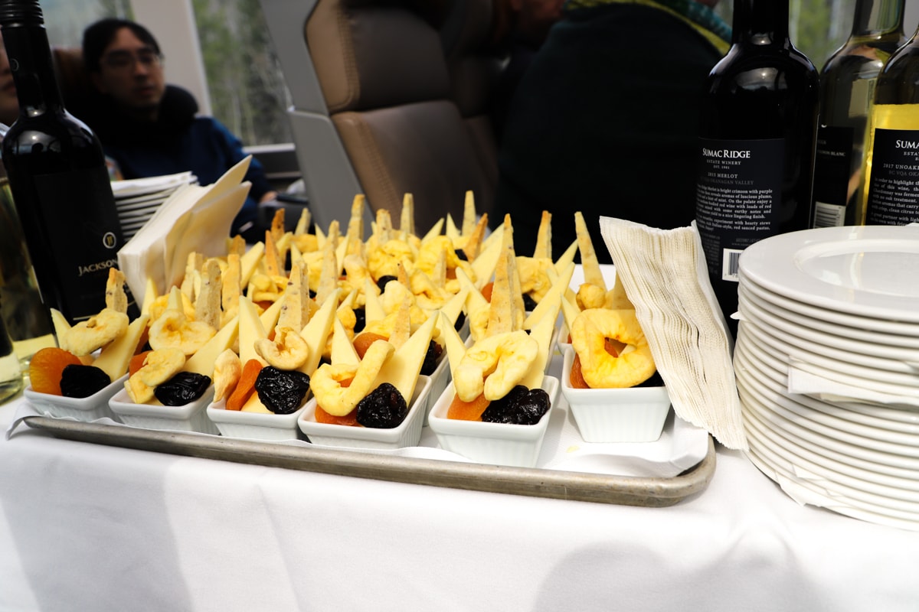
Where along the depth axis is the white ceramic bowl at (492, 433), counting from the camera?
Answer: About 40.4cm
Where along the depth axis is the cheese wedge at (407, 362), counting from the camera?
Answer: About 45.2cm
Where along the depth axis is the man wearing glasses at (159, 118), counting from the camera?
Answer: About 194.7cm
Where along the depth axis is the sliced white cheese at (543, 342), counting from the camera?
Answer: About 46.5cm
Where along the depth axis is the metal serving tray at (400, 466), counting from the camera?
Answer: About 40.0cm
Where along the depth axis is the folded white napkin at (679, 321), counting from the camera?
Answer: About 41.5cm
